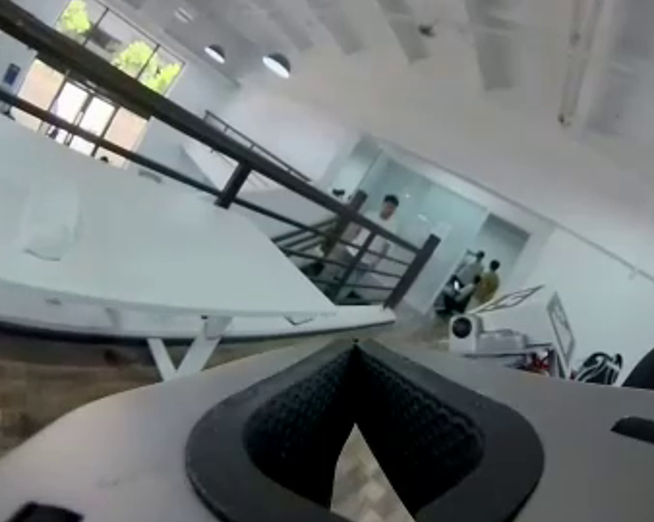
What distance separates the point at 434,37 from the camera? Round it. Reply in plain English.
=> Its depth is about 350 centimetres.
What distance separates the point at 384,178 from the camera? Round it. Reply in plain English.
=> Its depth is about 610 centimetres.
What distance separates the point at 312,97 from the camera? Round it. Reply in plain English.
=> Its depth is about 549 centimetres.
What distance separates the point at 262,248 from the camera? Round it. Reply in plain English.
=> Its depth is about 112 centimetres.
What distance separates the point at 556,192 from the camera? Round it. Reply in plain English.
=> Its depth is about 318 centimetres.
